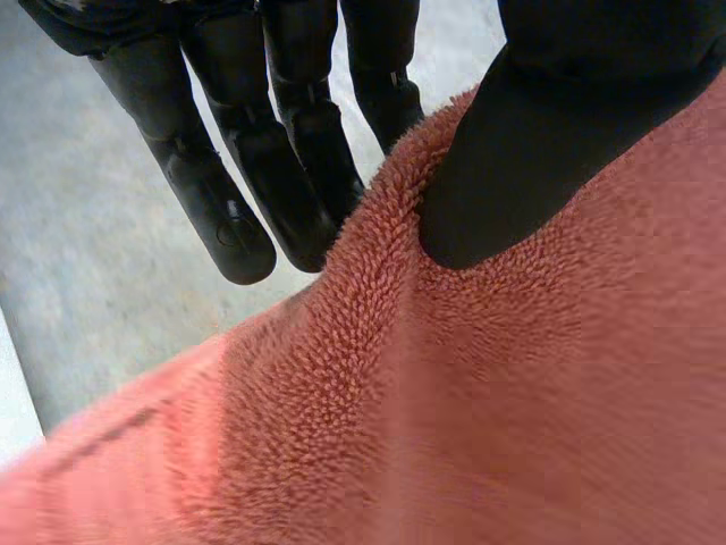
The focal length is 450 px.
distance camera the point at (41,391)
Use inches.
25.6 in.
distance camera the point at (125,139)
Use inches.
30.4 in.
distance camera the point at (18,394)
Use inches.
25.0 in.
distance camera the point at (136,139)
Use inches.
30.3 in.
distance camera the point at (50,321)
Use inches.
27.1 in.
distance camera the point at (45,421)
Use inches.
24.8 in.
